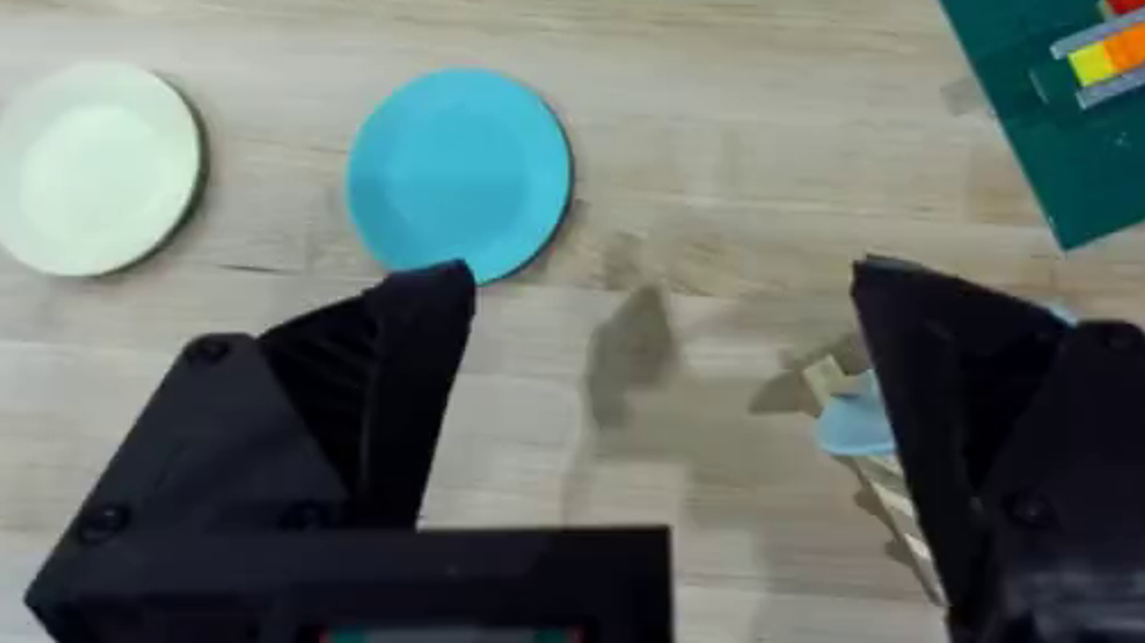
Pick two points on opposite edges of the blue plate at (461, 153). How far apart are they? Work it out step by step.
Physical span ~ 11.5 cm
Edges: (349, 156), (568, 189)
Span in the image = sqrt((568 - 349)**2 + (189 - 156)**2) = 221 px
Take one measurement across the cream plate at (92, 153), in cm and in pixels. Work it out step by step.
Physical span ~ 11.5 cm
Edges: (91, 64), (91, 274)
Span in the image = 274 - 64 = 210 px
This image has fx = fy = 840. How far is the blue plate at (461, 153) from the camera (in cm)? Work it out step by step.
Depth = focal length * physical span / span in the image = 840 * 11.5 / 221 = 43.7 cm
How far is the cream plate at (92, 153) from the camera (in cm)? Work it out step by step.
Depth = focal length * physical span / span in the image = 840 * 11.5 / 210 = 46.0 cm
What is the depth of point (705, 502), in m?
0.399
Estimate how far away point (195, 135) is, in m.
0.439
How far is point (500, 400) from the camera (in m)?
0.412
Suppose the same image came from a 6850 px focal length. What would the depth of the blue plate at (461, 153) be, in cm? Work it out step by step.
Depth = focal length * physical span / span in the image = 6850 * 11.5 / 221 = 356.4 cm
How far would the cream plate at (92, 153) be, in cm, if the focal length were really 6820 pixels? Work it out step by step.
Depth = focal length * physical span / span in the image = 6820 * 11.5 / 210 = 373.5 cm
